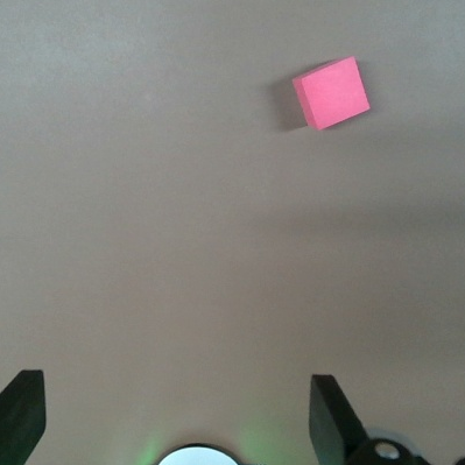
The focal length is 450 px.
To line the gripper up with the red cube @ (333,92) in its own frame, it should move 14.6 centimetres right and 17.9 centimetres up.
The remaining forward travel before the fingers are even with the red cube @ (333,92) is 33.5 centimetres.
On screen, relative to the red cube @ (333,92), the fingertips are lower.
